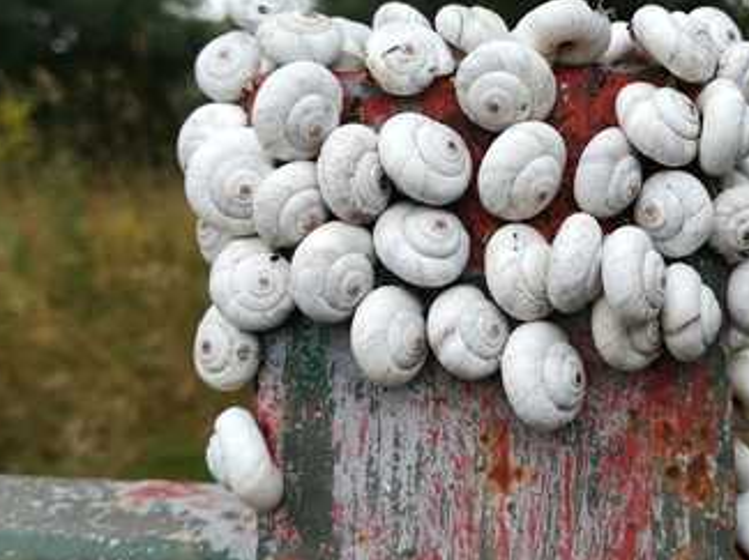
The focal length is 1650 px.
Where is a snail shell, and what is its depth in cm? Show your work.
Pixel: (542, 376)
Edge pixels: (528, 323), (556, 427)
Size in the image = √((556 − 528)² + (427 − 323)²) = 108 px
Actual size ≈ 1.5 cm
Depth = focal length × actual size ÷ size in the image = 1650 × 1.5 ÷ 108 = 22.9 cm
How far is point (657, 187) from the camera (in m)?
0.24
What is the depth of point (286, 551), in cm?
25.0
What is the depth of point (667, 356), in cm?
24.1
